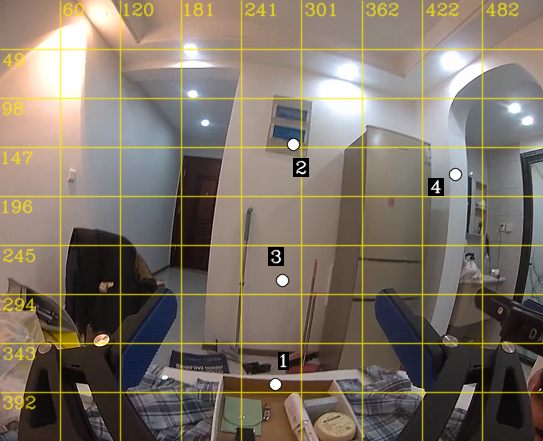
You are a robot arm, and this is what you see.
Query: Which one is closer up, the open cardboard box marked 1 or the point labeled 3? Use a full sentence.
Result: Of the open cardboard box marked 1 and the point labeled 3, the camera is closer to the open cardboard box marked 1.
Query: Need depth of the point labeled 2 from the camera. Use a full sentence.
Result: Along the camera's viewing axis, the point labeled 2 is 1.80 m out.
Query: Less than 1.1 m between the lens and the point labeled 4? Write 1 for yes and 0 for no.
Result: 0
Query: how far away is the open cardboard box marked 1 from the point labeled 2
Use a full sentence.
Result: The open cardboard box marked 1 lies at a distance from the point labeled 2 of about 1.68 m.
